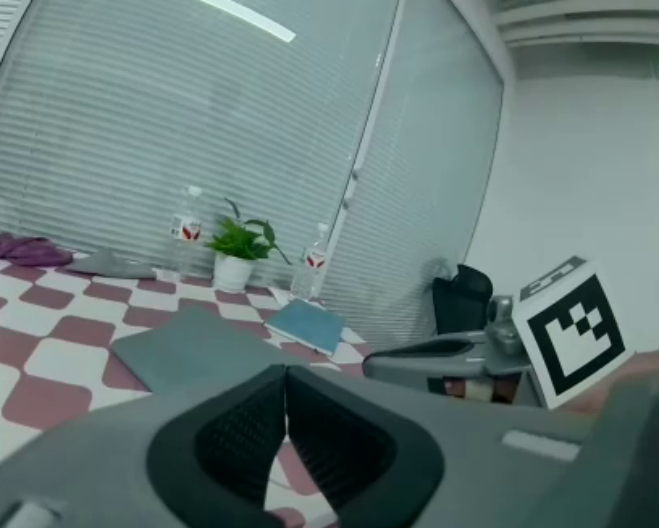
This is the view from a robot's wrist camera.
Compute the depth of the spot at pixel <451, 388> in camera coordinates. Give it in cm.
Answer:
I'd say 15.9 cm.
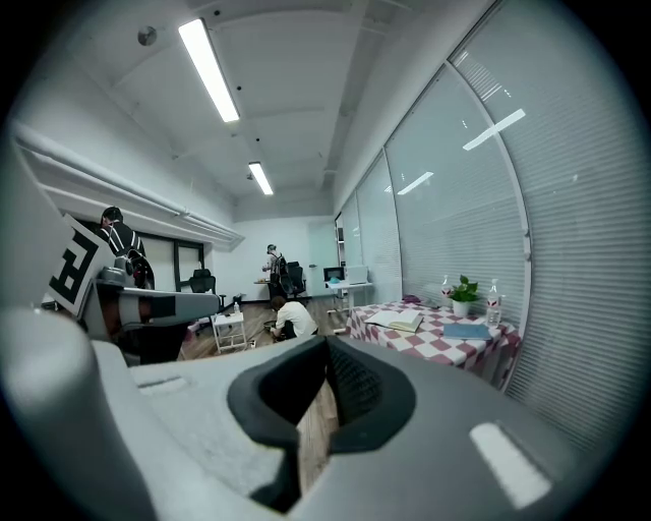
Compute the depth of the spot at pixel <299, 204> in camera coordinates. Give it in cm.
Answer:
I'd say 460.0 cm.
